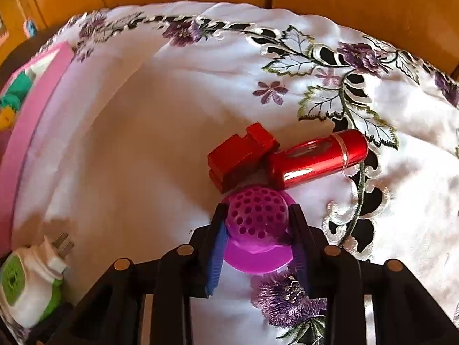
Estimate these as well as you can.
Prompt: With x increasing rightward, is the step dx from the red cylinder @ (312, 159) to the image centre positive?
Response: no

Prompt: Is the red cylinder @ (312, 159) most distant from the right or left edge of the photo?
Response: left

Prompt: Picture a shutter sliding up over the image from the bottom. Which gets covered first: the red cylinder @ (312, 159) or the purple perforated strainer?
Response: the purple perforated strainer

Prompt: A hand reaching in from which edge of the photo is more likely to knock the white embroidered cloth @ (134, 118), right or left?
Response: left

Prompt: If the image were cropped to keep only x < width / 2, would the part of the white embroidered cloth @ (134, 118) be cut out?
Response: no

